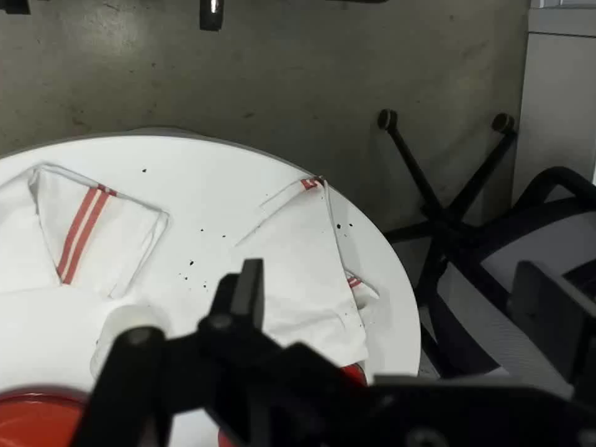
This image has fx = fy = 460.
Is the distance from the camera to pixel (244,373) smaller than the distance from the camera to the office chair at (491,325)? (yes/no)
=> yes
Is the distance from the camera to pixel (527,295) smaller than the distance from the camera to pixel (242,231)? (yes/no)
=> yes
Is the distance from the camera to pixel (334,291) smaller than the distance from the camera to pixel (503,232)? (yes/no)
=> yes
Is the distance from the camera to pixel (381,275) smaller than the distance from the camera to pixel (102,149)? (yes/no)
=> no
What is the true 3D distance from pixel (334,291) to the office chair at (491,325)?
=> roughly 37.2 cm
